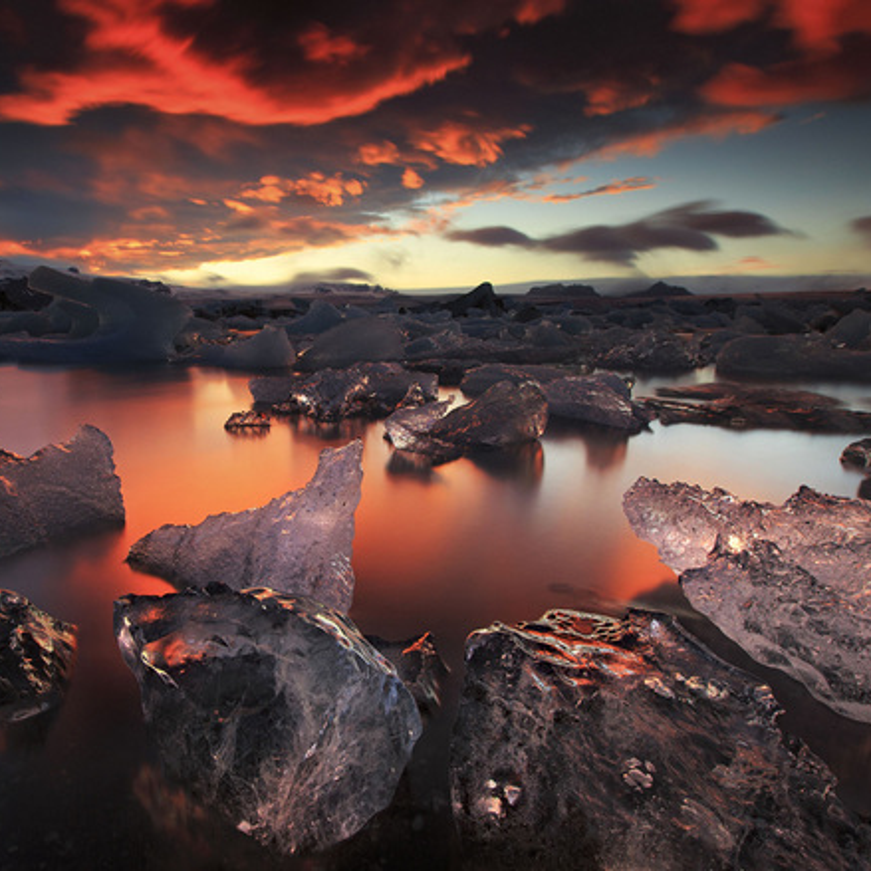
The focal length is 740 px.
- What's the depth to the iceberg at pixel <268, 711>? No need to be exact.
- Approximately 1.4 metres.
